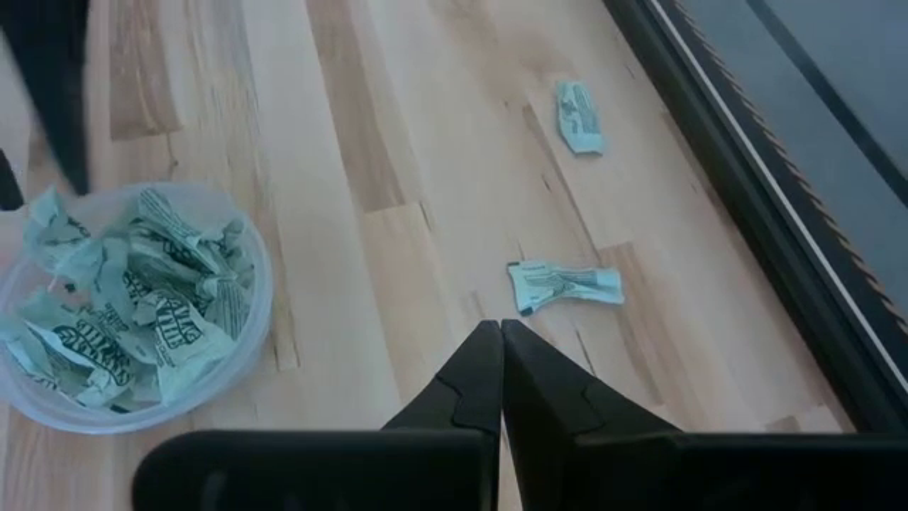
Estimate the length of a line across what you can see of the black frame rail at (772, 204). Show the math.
Actual span: about 5.1 cm
Endpoints: (738, 225), (809, 183)
Apparent span = sqrt((809 - 738)^2 + (225 - 183)^2) = 82 px
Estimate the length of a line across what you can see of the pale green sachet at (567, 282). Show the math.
Actual span: about 5.8 cm
Endpoints: (513, 290), (619, 276)
Apparent span = sqrt((619 - 513)^2 + (290 - 276)^2) = 107 px
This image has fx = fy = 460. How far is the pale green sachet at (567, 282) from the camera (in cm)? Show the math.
Depth = focal length * actual span / apparent span = 460 * 5.8 / 107 = 24.9 cm
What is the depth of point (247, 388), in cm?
22.4
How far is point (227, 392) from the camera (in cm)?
22.2
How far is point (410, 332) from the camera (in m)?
0.242
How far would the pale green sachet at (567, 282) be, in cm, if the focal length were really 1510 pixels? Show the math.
Depth = focal length * actual span / apparent span = 1510 * 5.8 / 107 = 81.9 cm
